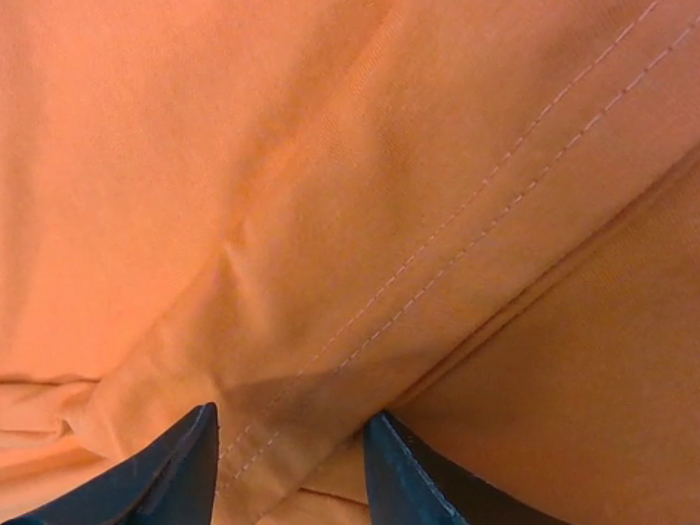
The along-axis distance from the fingertips to the orange cloth seen at (307, 209) works out to 2 cm.
